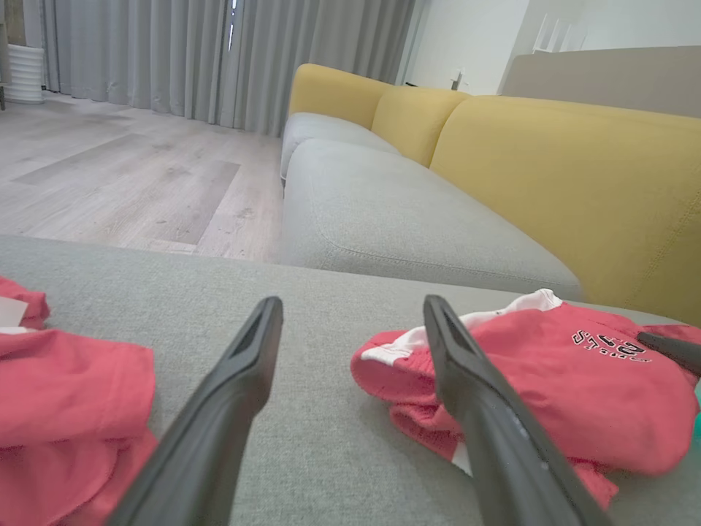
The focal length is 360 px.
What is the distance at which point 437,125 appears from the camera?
5.220 ft

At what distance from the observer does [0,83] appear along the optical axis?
2018 mm

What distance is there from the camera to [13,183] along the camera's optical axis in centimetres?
123.8

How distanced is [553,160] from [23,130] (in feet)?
8.025

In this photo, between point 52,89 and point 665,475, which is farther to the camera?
point 52,89

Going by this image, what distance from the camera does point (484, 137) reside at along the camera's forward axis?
1.226 metres

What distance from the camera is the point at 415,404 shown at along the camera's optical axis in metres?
0.183

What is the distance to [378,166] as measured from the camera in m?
1.093

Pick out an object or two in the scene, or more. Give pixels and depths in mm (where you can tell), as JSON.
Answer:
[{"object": "grey sofa seat", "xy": [395, 211], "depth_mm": 697}, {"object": "shorts", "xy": [539, 380]}, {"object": "wooden floor", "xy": [66, 167], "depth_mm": 1492}]

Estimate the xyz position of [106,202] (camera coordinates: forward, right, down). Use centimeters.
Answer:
(127.1, -87.1, -21.6)

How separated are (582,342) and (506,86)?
1.735 metres

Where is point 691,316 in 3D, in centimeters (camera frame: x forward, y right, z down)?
(68.2, 68.1, 10.6)

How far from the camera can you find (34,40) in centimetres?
268.2

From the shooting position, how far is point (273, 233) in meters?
1.358

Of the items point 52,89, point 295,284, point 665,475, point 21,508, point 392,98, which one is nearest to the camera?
point 21,508

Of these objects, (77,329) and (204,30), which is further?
(204,30)

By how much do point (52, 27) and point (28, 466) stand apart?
3936mm

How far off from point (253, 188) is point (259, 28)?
6.622 feet
